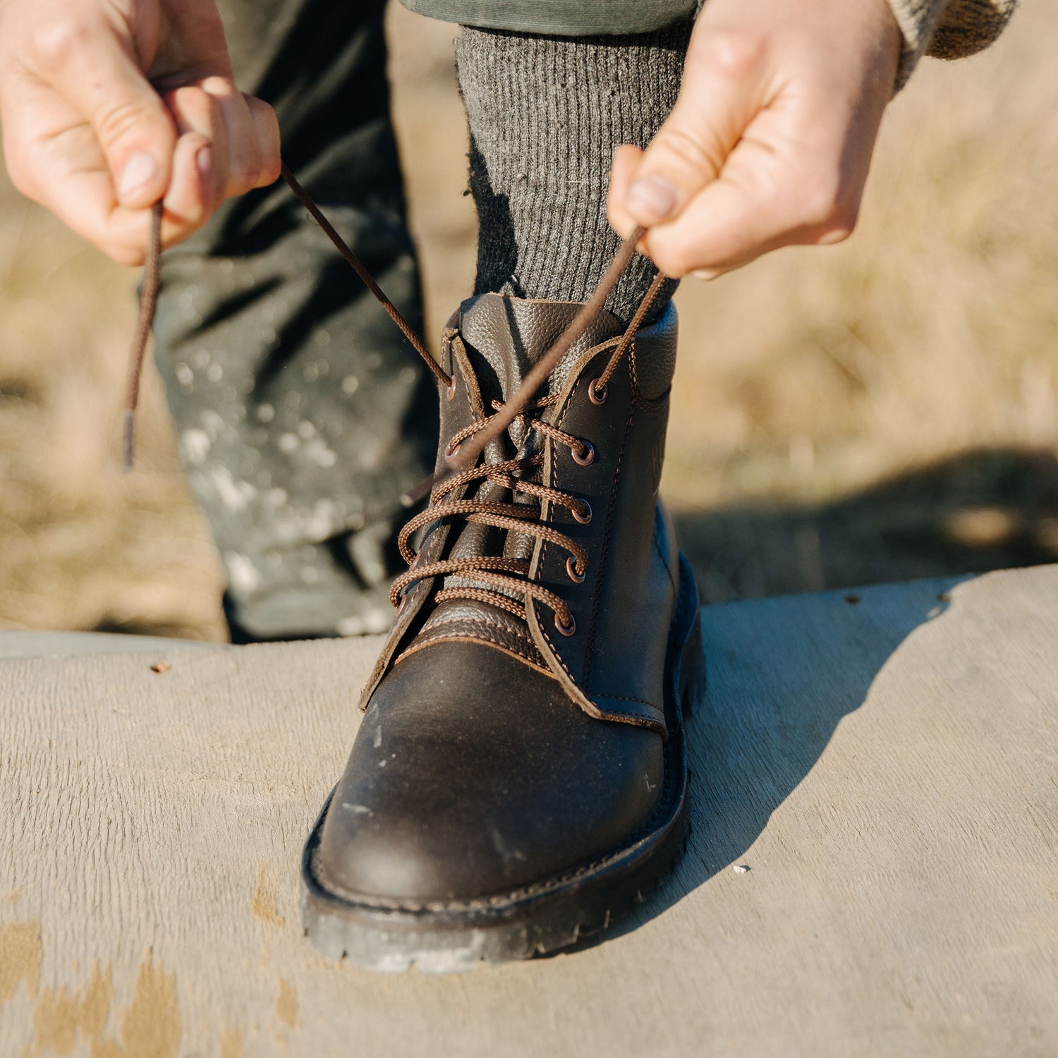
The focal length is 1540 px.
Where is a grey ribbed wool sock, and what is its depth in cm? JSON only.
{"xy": [560, 154], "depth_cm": 53.8}
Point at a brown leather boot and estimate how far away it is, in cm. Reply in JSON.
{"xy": [520, 670], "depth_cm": 48.5}
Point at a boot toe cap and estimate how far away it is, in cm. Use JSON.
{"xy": [480, 781], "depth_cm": 45.6}
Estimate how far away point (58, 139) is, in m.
0.425
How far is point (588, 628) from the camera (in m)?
0.499
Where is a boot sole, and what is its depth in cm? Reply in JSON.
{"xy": [546, 898], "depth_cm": 44.6}
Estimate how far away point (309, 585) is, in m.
0.720
